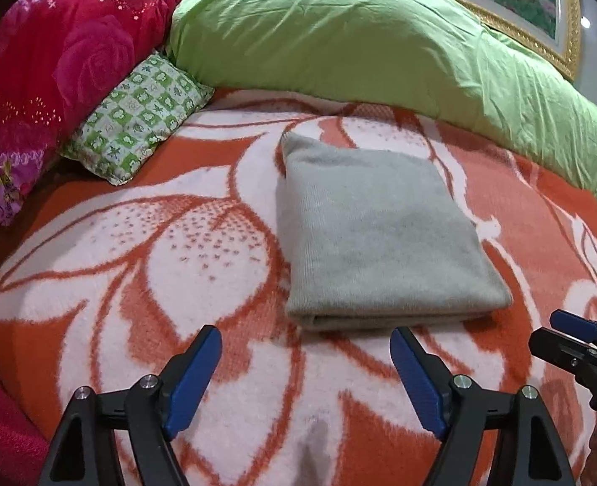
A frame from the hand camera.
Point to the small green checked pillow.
(139, 115)
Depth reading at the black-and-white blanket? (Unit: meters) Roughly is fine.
Black-and-white blanket not visible
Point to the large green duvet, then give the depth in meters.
(374, 48), 0.45m
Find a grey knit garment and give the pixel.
(378, 233)
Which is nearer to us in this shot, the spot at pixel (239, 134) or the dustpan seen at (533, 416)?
Not visible
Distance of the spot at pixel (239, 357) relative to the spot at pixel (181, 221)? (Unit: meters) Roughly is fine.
Approximately 0.23m
